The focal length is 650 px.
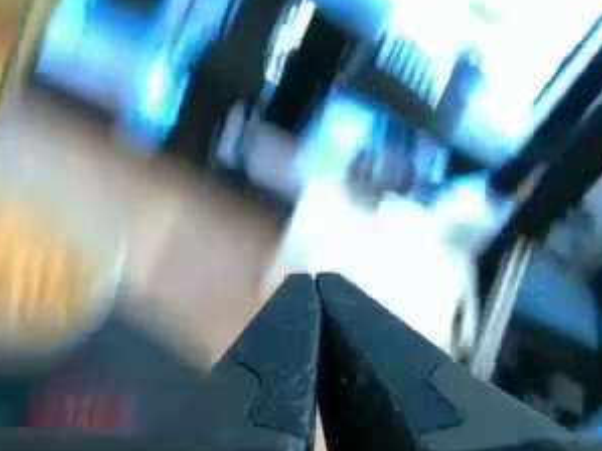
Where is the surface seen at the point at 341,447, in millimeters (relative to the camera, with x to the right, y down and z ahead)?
(5, 29, 87)

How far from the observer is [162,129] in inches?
27.33

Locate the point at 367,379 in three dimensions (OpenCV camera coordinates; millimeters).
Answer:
(7, 17, 74)

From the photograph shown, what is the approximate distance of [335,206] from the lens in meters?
0.690

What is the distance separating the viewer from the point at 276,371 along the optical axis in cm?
7.1

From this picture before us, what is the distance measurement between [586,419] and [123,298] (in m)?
0.617

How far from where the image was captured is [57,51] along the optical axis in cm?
70.2

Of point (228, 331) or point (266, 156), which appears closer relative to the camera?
point (228, 331)

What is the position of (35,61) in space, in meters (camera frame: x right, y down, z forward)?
(-0.283, -0.174, 0.661)

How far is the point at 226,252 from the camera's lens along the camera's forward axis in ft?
2.049

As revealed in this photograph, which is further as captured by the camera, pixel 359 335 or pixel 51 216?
pixel 51 216

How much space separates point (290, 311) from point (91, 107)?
2.133 feet

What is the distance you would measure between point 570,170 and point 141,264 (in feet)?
1.439

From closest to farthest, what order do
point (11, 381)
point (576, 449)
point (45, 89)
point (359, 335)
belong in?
point (576, 449), point (359, 335), point (11, 381), point (45, 89)

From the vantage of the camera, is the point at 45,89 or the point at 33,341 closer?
the point at 33,341

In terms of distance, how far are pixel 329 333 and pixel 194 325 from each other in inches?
17.99

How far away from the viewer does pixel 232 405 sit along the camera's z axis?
2.52 inches

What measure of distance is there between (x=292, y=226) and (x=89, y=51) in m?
0.344

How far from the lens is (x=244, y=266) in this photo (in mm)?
622

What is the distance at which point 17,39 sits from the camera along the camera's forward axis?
1.697 ft

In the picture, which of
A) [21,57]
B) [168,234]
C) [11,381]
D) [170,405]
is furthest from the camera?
[168,234]

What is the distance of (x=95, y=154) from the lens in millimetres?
629

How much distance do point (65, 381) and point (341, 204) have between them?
1.166 feet
